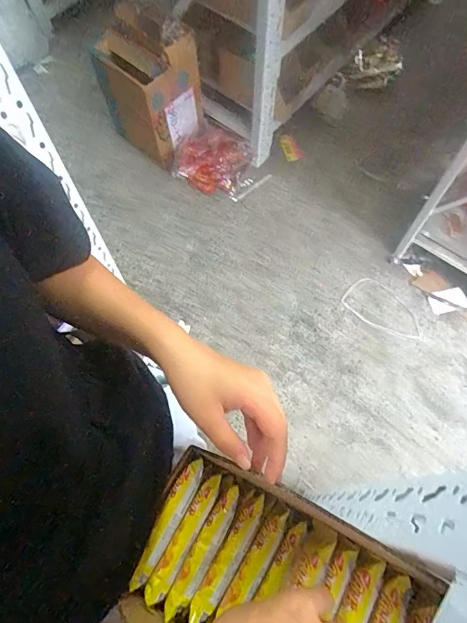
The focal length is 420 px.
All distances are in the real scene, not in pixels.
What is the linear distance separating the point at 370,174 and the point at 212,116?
0.64 m

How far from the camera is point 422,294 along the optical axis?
1.44m

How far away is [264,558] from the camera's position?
40.9 centimetres

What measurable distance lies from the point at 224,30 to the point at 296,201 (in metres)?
0.62

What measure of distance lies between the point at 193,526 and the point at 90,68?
75.51 inches

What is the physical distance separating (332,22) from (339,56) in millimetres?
139

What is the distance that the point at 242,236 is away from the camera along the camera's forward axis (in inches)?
60.81

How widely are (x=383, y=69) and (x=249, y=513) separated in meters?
1.88

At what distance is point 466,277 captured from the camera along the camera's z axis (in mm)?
1389

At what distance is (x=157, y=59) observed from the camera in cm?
136.1

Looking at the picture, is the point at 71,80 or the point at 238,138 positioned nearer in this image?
the point at 238,138

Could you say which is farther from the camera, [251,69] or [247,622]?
[251,69]

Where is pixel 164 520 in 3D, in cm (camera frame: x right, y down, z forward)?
(-7.0, 21.1, 42.5)

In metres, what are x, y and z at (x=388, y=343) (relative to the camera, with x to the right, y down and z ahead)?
(0.503, 0.104, 1.367)

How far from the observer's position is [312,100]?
1.71 m

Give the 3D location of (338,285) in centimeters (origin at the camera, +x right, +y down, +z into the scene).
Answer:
(36.6, -9.1, 146.4)

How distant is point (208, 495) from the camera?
43.5cm

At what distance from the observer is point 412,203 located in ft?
4.84

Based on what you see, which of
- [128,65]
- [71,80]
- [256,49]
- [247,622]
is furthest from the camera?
[71,80]

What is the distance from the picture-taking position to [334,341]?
4.533ft

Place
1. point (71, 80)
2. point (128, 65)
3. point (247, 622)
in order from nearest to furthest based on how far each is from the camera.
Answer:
point (247, 622) < point (128, 65) < point (71, 80)

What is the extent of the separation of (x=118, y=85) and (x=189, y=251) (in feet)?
2.06

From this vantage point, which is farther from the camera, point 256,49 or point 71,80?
point 71,80
